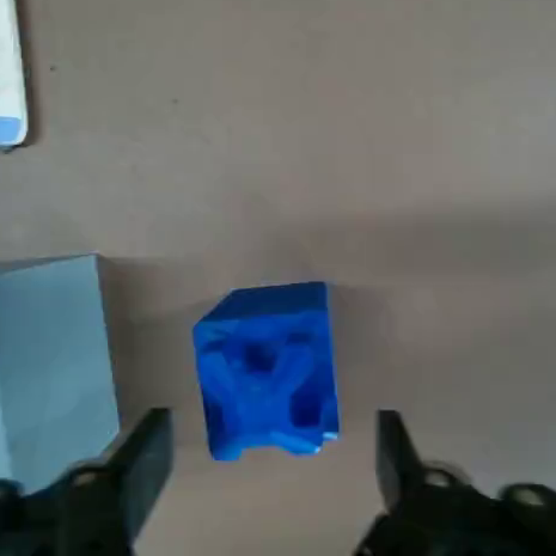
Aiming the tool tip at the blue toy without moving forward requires 3 mm left and 22 mm up.
